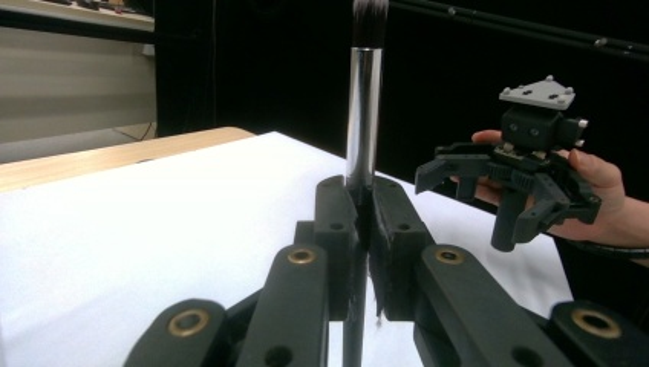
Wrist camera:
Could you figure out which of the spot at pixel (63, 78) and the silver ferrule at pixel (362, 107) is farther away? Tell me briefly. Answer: Farther: the spot at pixel (63, 78)
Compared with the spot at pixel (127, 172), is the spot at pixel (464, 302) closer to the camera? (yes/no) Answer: yes
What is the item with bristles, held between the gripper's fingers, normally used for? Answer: Painting or applying makeup
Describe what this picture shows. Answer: A black robotic gripper holds a brush upright over a white surface, while a person's hand at the right holds another black mechanical device.
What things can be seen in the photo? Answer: Gripper fingers, a brush, a white surface, a wooden edge, a hand, a black mechanical device
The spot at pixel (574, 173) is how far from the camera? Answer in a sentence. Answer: I'd say 27.8cm.
